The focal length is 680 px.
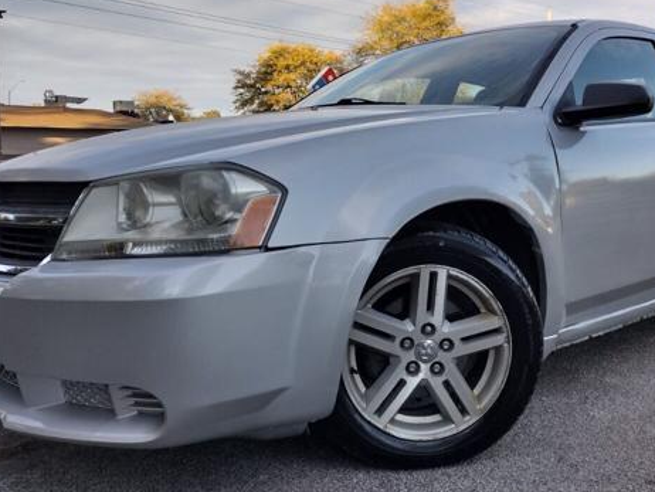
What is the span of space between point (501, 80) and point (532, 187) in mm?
560

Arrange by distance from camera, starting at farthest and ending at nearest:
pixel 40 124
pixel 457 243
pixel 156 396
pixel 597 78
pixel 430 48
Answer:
pixel 40 124
pixel 430 48
pixel 597 78
pixel 457 243
pixel 156 396

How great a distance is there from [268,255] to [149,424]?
0.50 metres

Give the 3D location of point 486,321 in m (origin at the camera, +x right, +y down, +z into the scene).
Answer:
(0.49, 0.23, 2.07)

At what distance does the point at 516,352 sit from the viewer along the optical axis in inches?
82.3

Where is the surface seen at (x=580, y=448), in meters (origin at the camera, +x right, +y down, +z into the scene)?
(0.81, 0.64, 2.16)

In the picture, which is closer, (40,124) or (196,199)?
(196,199)

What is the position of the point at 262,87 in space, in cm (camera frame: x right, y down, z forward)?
(-551, -1362, 5825)

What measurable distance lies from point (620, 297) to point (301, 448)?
1.34m

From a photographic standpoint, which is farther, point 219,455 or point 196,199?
point 219,455

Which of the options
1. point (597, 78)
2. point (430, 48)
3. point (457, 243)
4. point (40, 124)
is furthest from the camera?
point (40, 124)

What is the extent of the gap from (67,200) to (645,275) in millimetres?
2123

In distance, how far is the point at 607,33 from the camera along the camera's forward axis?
275 centimetres

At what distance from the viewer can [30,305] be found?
1.74 meters

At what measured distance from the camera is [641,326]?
3.57m

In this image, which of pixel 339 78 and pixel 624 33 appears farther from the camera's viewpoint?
pixel 339 78

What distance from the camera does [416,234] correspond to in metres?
1.99

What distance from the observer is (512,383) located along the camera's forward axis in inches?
82.5

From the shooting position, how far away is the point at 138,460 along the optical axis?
2210 millimetres

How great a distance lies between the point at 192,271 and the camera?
64.4 inches

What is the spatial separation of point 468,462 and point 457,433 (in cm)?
11

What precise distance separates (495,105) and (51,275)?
1.53m

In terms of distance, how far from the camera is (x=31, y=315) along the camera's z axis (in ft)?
5.72
